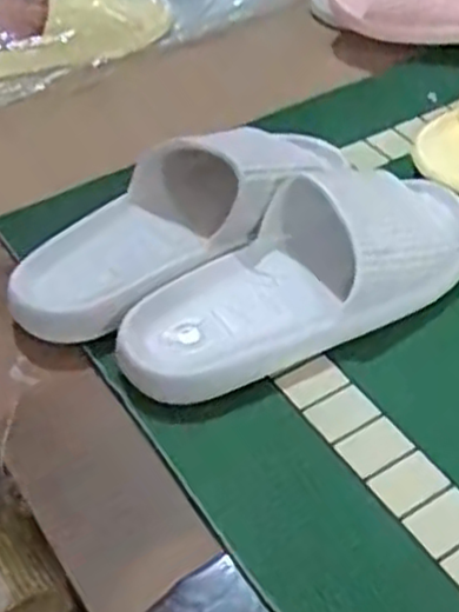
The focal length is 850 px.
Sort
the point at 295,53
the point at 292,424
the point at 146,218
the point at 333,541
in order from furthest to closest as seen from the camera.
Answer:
the point at 295,53, the point at 146,218, the point at 292,424, the point at 333,541

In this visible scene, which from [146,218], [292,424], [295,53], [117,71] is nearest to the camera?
[292,424]

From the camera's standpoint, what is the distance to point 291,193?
579mm

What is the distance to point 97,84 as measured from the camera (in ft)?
2.942

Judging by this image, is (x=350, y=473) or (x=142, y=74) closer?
(x=350, y=473)

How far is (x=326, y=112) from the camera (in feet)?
2.517

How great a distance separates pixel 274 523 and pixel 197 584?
5.2 centimetres

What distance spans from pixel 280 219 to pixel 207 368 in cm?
12.5

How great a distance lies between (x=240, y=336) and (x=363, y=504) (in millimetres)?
136

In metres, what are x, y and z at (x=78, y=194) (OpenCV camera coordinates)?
(-0.115, -0.085, 0.666)

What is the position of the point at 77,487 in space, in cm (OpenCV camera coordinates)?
(-9.0, 10.9, 51.3)

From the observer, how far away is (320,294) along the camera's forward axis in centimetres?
54.4

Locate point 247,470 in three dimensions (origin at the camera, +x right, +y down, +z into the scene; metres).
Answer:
(0.011, 0.093, 0.478)

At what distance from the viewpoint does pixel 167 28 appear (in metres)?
0.951

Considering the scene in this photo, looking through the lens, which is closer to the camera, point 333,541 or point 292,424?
point 333,541

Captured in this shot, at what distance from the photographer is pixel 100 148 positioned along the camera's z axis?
1.033 m

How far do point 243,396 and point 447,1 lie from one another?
0.514m

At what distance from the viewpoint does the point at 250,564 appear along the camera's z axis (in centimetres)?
44.0

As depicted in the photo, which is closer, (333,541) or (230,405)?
(333,541)

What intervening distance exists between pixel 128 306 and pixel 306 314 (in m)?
0.114

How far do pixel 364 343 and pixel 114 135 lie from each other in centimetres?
56.8

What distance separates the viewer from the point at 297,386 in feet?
1.706

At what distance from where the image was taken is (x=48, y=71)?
833 mm
